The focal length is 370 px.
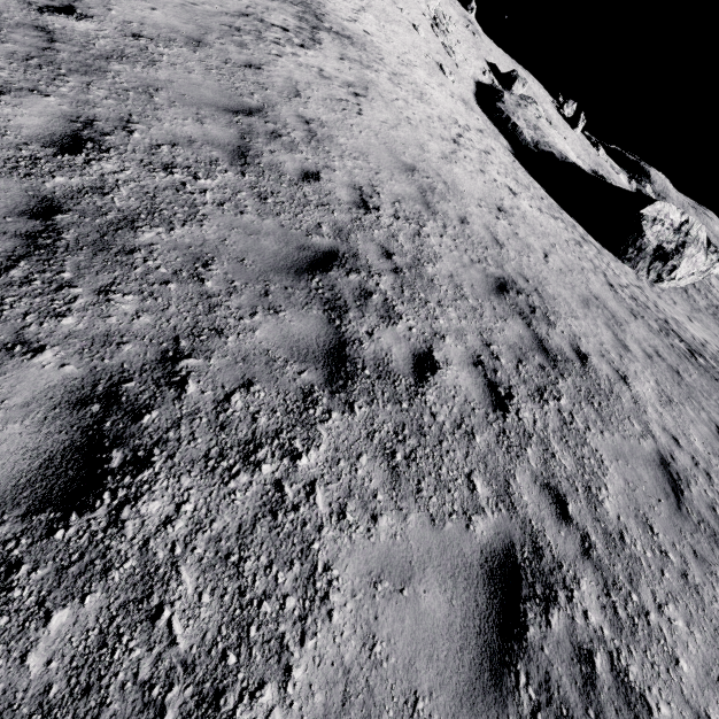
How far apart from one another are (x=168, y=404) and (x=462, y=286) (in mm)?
5086

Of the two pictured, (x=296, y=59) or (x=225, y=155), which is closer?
(x=225, y=155)

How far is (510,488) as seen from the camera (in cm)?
362

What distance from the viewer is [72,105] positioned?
186 inches

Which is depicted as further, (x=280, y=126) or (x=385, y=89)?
(x=385, y=89)

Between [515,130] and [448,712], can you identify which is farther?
[515,130]

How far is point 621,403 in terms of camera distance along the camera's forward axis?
620cm

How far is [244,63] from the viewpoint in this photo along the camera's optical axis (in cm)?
805

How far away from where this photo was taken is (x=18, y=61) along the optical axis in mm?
4804

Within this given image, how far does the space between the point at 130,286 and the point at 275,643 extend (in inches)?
118

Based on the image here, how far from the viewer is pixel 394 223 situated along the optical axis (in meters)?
6.74

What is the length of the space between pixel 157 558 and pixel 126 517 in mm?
306

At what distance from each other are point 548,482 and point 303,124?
784 centimetres

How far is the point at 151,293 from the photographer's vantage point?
3340mm

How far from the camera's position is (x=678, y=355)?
1119 centimetres

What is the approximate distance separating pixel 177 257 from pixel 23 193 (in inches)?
57.3

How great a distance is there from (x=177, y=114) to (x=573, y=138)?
72.1 m

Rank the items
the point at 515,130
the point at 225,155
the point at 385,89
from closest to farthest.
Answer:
the point at 225,155, the point at 385,89, the point at 515,130

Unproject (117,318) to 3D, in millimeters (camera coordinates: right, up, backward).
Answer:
(-1977, 331, -3019)

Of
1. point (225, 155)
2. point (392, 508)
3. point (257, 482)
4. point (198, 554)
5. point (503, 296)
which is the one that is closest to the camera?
point (198, 554)

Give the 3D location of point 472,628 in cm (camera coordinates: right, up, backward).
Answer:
(80, -190, -257)

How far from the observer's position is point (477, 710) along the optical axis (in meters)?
2.25

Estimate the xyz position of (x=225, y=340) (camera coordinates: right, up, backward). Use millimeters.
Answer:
(-1207, 168, -3322)
